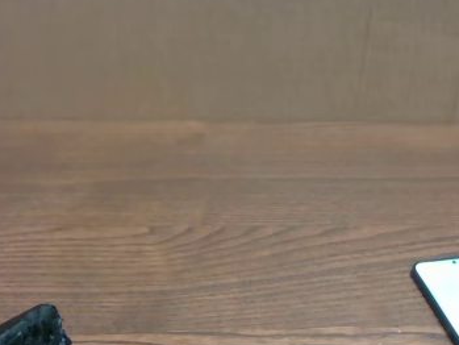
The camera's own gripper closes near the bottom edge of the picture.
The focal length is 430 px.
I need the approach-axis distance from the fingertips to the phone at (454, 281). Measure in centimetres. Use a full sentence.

The approach depth from the fingertips to the phone at (454, 281) is about 19.7 centimetres.

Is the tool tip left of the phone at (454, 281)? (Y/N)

Y

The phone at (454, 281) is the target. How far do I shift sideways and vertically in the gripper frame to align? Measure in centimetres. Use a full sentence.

In the gripper's frame, pointing the fingers straight at the phone at (454, 281) calls for a shift of 14.4 centimetres right and 15.1 centimetres down.

